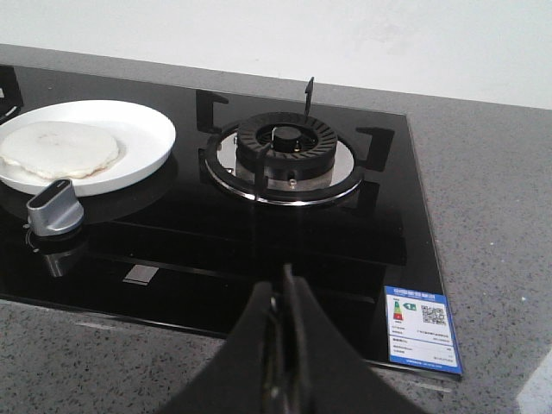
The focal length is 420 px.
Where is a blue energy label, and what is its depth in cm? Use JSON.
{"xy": [422, 328], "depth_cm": 30.2}
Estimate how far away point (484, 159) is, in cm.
53.2
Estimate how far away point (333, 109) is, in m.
0.614
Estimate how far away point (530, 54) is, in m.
0.642
